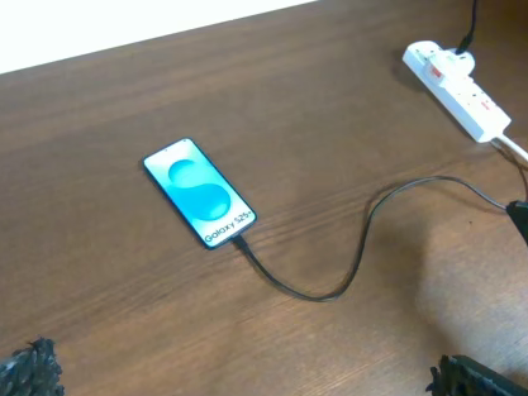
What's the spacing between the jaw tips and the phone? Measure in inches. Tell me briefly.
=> 16.6 inches from the fingertips.
